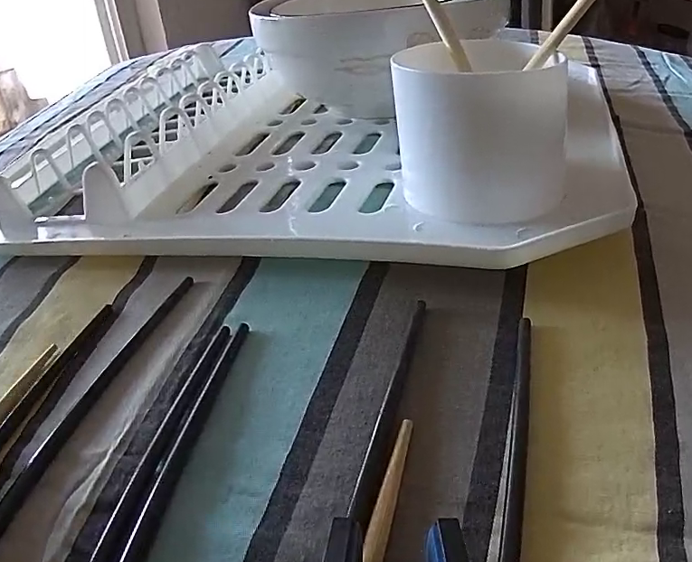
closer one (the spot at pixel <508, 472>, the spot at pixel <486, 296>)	the spot at pixel <508, 472>
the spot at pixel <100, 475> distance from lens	15.1 cm
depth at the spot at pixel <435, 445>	14.6 cm
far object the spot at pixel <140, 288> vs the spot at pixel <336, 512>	the spot at pixel <140, 288>
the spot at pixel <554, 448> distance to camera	14.0 cm
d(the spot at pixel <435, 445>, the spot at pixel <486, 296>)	6.6 cm
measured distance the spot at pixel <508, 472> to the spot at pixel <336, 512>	4.6 cm
